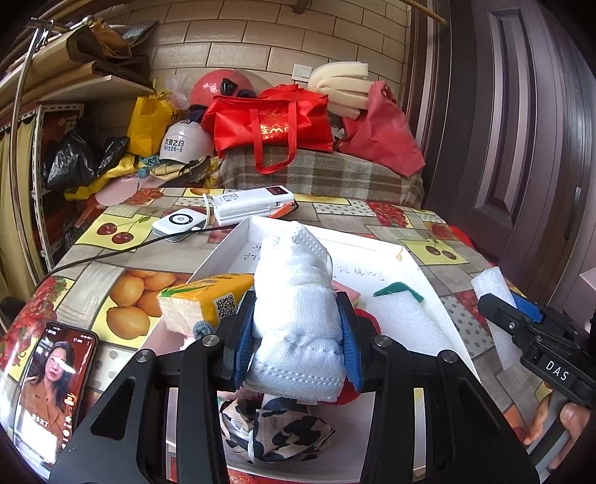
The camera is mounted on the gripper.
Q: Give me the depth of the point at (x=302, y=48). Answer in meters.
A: about 0.756 meters
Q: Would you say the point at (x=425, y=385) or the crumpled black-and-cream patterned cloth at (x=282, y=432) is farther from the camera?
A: the crumpled black-and-cream patterned cloth at (x=282, y=432)
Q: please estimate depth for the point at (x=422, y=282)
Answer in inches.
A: about 9.7 inches
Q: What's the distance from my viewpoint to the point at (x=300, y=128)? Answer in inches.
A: about 24.0 inches
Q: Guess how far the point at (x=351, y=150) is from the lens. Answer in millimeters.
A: about 753 millimeters
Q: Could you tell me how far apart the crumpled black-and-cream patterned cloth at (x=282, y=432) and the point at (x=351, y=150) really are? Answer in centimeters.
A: about 81.8 centimeters
